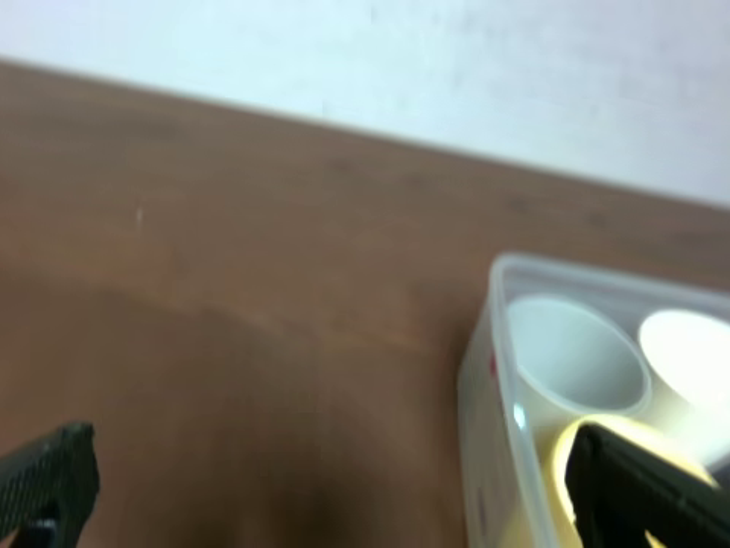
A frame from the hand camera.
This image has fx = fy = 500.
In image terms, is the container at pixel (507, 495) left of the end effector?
no

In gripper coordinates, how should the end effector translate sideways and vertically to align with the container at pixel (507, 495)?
7.5 centimeters right; 9.8 centimeters down

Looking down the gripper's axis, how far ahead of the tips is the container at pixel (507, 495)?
~7.1 centimeters

